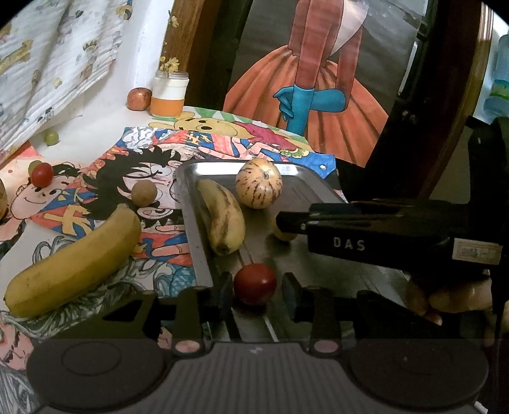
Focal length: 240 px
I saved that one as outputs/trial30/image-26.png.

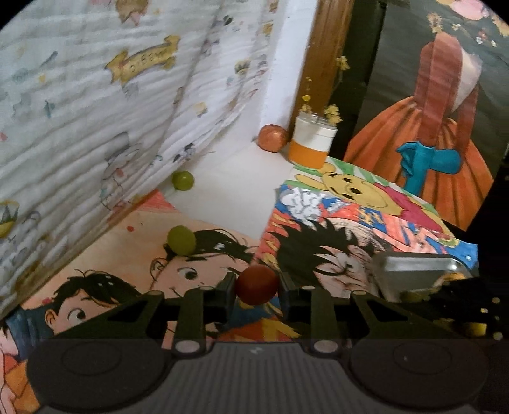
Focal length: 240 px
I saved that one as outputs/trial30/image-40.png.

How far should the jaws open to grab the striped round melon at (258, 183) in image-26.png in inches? roughly 1.9 inches
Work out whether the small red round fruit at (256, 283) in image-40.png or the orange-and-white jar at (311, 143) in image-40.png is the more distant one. the orange-and-white jar
